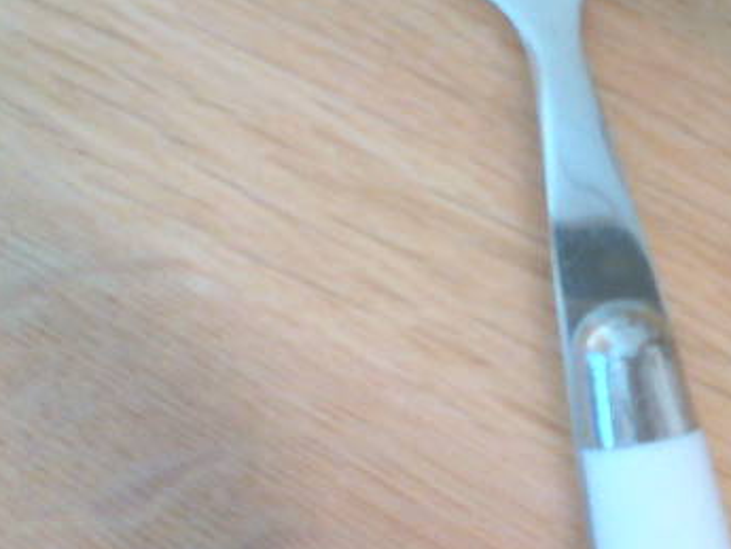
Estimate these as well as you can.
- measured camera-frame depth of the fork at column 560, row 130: 14.1 cm
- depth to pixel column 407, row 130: 14.5 cm
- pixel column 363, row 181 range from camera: 14.6 cm
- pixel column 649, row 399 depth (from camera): 13.4 cm
